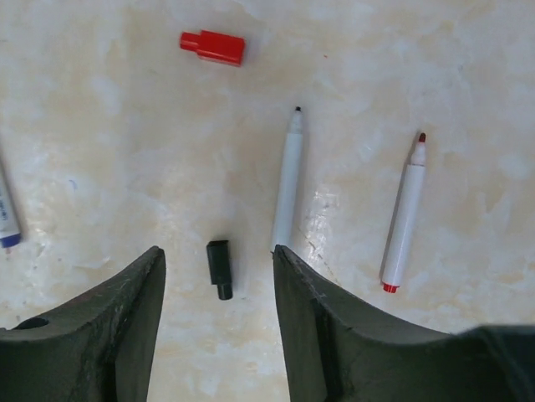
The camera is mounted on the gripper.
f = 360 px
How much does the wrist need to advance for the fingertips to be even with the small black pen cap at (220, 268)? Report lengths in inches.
1 inch.

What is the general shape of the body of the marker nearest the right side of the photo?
A long, thin cylinder

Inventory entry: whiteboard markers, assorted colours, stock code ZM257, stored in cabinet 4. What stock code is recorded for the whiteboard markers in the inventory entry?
The stock code recorded for the whiteboard markers is ZM257.

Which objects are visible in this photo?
The photo shows two uncapped markers, a red cap, a black cap, part of a blue-ended marker and two dark gripper fingers on a mottled surface.

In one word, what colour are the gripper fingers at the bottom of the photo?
Black

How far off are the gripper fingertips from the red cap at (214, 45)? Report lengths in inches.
4 inches.

